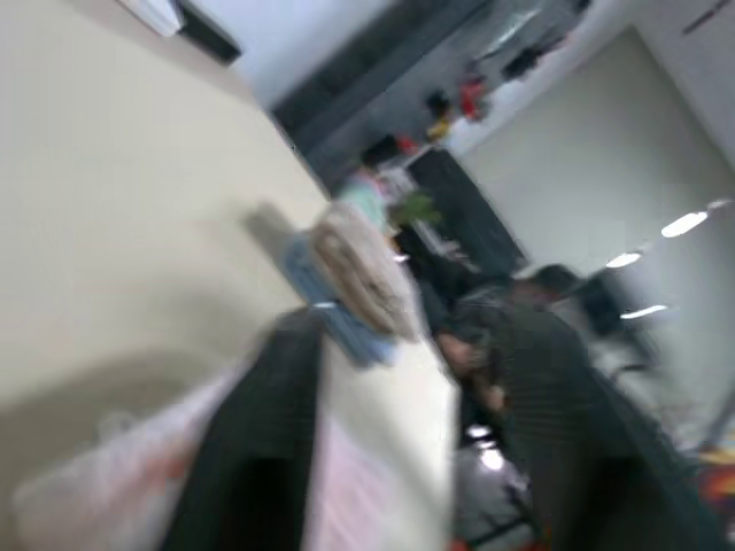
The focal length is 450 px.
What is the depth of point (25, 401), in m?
0.168
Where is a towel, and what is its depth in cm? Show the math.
Pixel: (353, 255)
Edges: (324, 216), (415, 340)
Size in the image = √((415 − 324)² + (340 − 216)²) = 154 px
Real size ≈ 16.5 cm
Depth = focal length × real size / size in the image = 450 × 16.5 / 154 = 48.2 cm
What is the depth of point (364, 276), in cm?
46.4
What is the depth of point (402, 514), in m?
0.359
